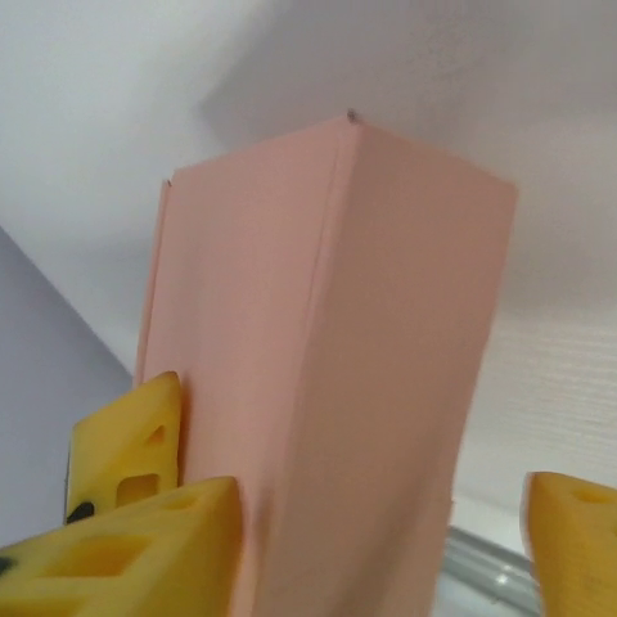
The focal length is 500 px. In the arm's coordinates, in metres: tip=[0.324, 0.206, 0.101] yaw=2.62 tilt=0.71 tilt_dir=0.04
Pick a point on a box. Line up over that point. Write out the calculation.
Box: at (351, 387)
Spot straight below the gripper: (564, 247)
Gap right in the image ≈ -0.011 m
Gap up in the image ≈ 0.020 m (measured parallel to the ground, though from here the point appears below the landing spot)
Image right, in the arm's axes = (cos(yaw), sin(yaw)) = (cos(2.62), sin(2.62)) = (-0.867, 0.498)
Image up, in the arm's axes = (-sin(yaw), cos(yaw)) = (-0.498, -0.867)
Move = gap right · image right + gap up · image up = -0.011 · (-0.867, 0.498) + 0.020 · (-0.498, -0.867) = (0.000, -0.023) m
Target = tip + move = (0.324, 0.206) + (0.000, -0.023) = (0.324, 0.183) m
Length of the move = √(0.000² + (-0.023)²) = 0.023 m
Lined up to begin with (within 0.02 m)? 0.023 ≥ 0.02, so no
